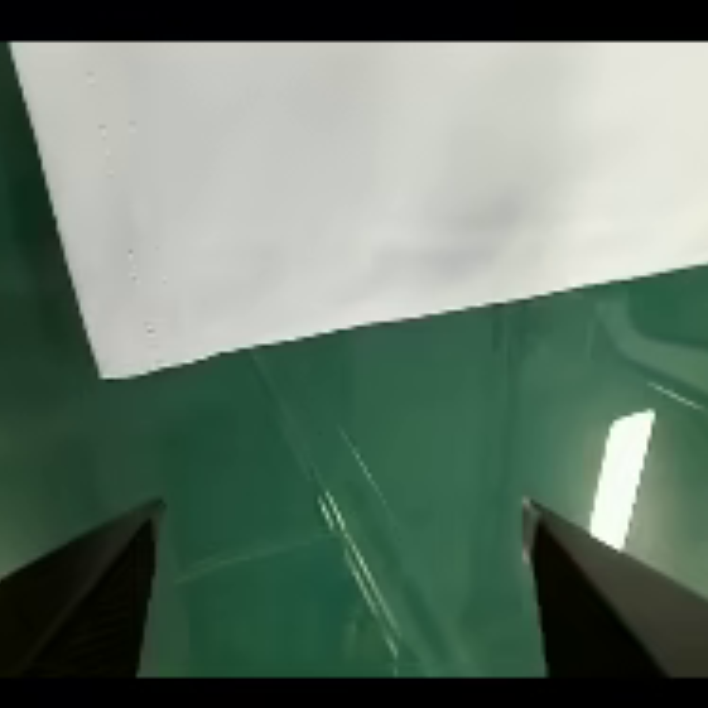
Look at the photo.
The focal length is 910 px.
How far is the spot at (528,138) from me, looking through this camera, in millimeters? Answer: Approx. 233 mm
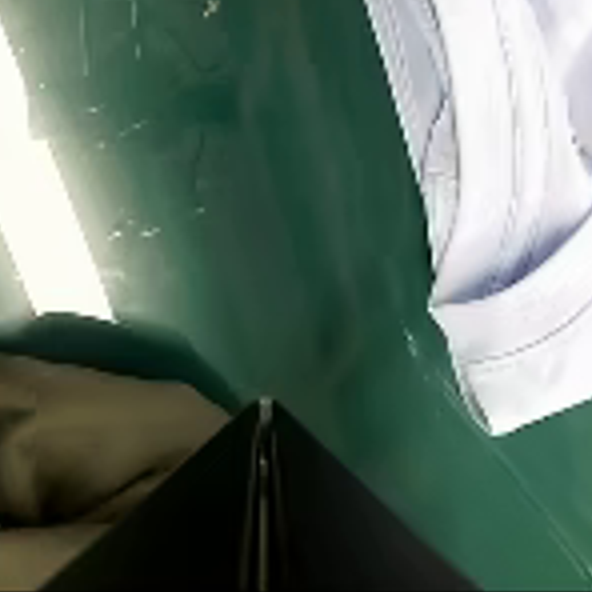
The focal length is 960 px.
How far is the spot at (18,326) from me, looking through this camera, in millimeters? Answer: Approx. 376 mm
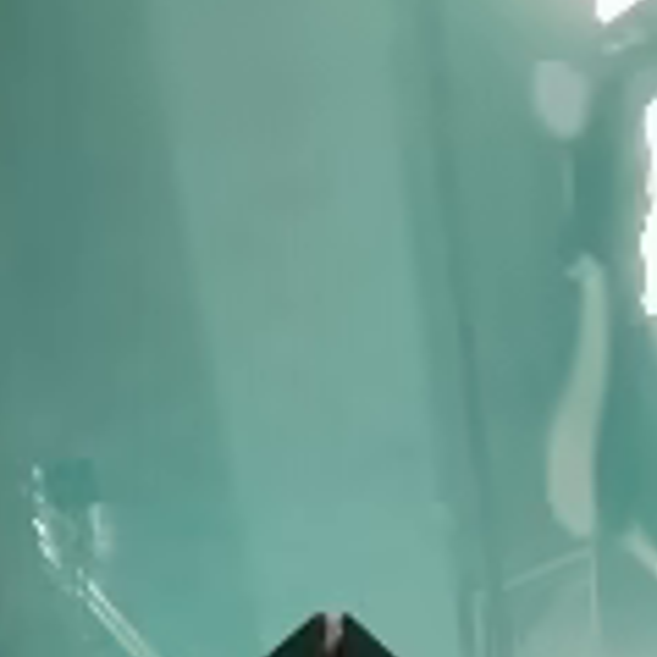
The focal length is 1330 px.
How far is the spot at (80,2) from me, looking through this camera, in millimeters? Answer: Approx. 283 mm
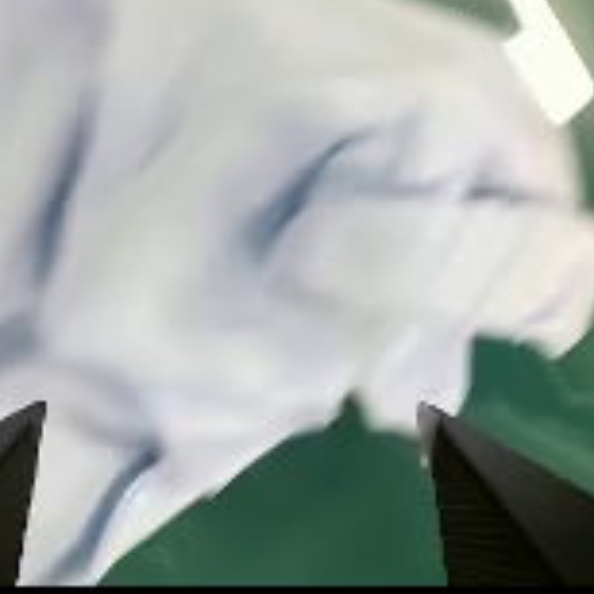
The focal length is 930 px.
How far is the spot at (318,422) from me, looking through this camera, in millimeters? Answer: Approx. 356 mm
